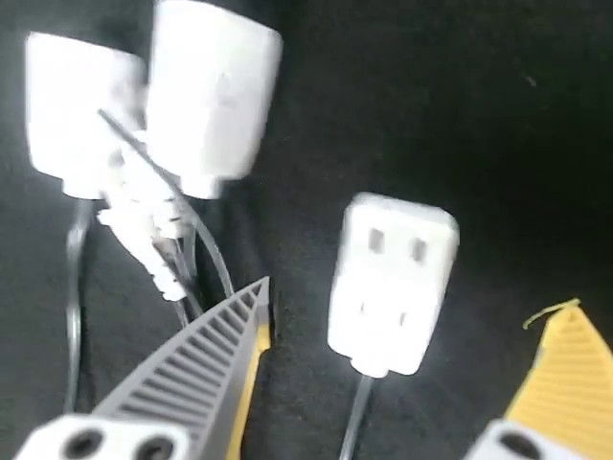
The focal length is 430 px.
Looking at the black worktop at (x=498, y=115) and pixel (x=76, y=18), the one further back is pixel (x=76, y=18).
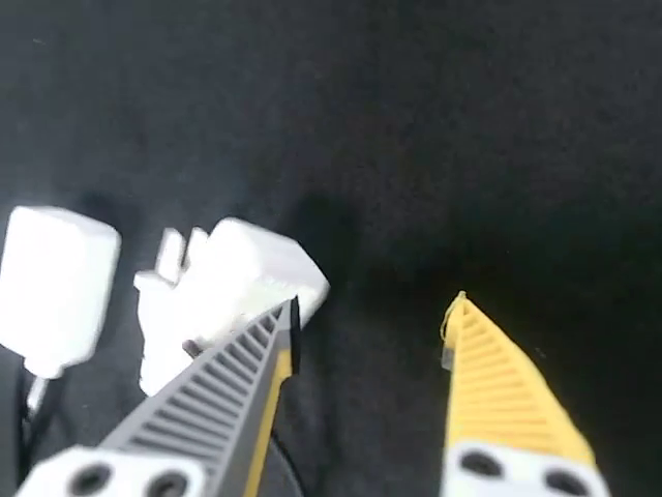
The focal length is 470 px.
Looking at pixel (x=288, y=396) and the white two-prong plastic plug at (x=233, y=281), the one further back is pixel (x=288, y=396).
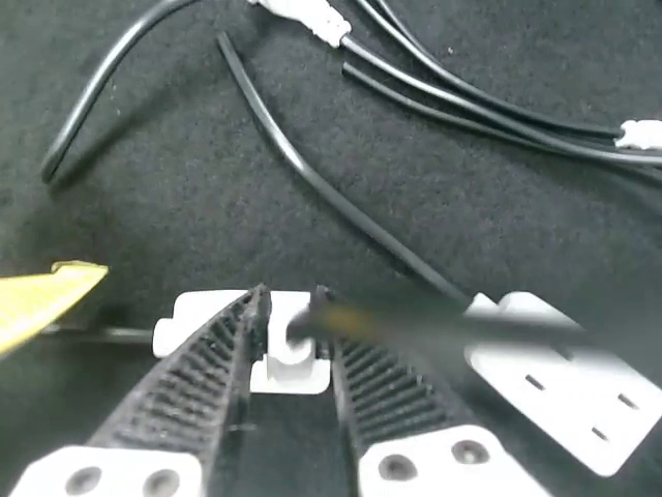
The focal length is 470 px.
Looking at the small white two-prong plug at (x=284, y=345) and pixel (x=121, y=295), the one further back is pixel (x=121, y=295).
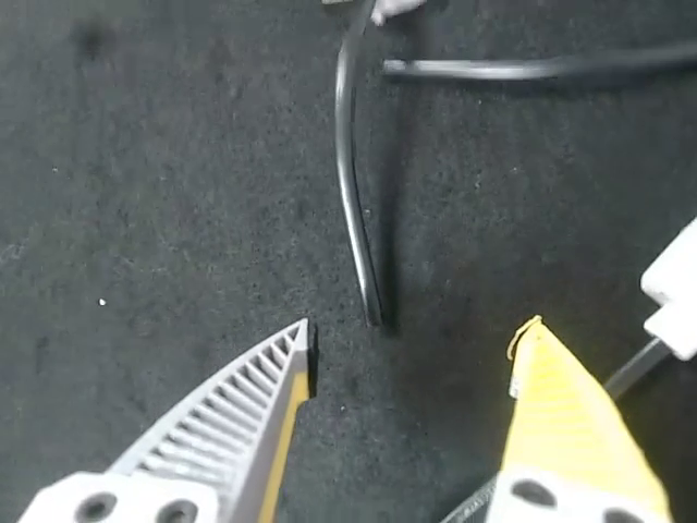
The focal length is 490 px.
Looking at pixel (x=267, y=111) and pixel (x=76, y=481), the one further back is pixel (x=267, y=111).
